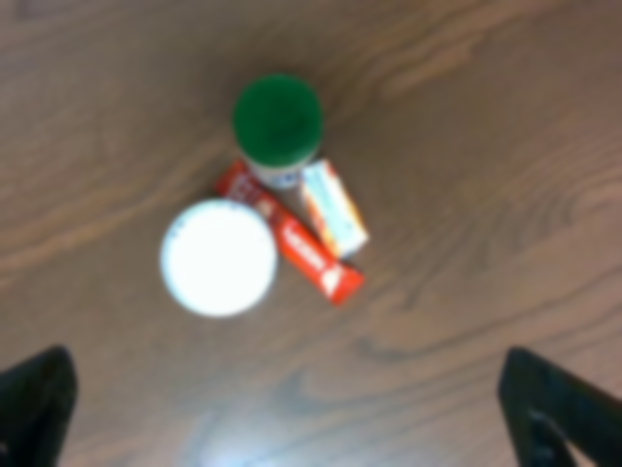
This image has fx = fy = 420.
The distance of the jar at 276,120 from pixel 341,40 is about 15.9 cm.
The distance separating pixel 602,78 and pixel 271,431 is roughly 43.8 cm.
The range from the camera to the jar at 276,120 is 30.4 cm.
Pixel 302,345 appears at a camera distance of 35.7 cm.
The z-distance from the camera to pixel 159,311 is 35.8 cm.
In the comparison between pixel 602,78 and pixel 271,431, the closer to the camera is pixel 271,431.
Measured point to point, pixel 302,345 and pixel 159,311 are 12.7 cm apart.
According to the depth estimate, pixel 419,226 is 37.9 cm from the camera.
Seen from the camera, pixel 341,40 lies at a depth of 41.0 cm.
